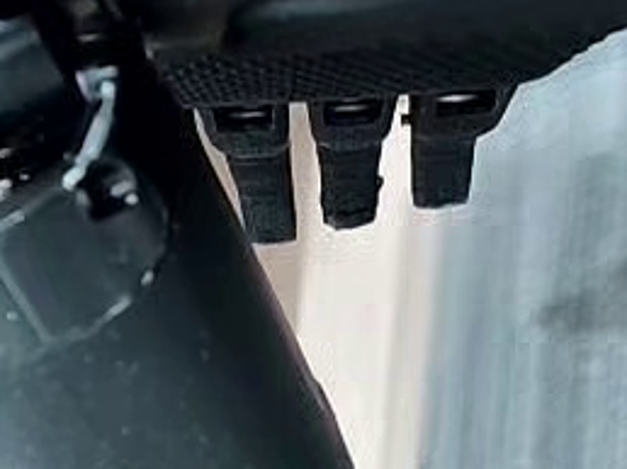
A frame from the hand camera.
**Question:** Does the point at (x=557, y=98) appear closer to the camera than the point at (x=455, y=168) in this picture? True or false?
**Answer:** False.

**Question:** Checking: how far is the point at (x=499, y=424) from my camera right now?
**Answer:** 0.652 m.

**Question:** Between the point at (x=455, y=168) and the point at (x=261, y=302), what's the distance?
**Answer:** 0.081 m.

**Question:** I'd like the distance from the camera to the point at (x=616, y=215).
**Answer:** 0.631 m.

**Question:** Under 0.03 m from the camera, the point at (x=147, y=61)? True or false?
**Answer:** False.

**Question:** Determine whether the point at (x=59, y=86) is positioned at a distance of less than 0.03 m from the camera. True or false?
**Answer:** False.

**Question:** Has the point at (x=261, y=302) got more than 0.038 m of space between it and the camera? True or false?
**Answer:** True.

**Question:** What is the Euclidean distance between the point at (x=59, y=86) and the point at (x=499, y=424)?
**Answer:** 0.647 m.

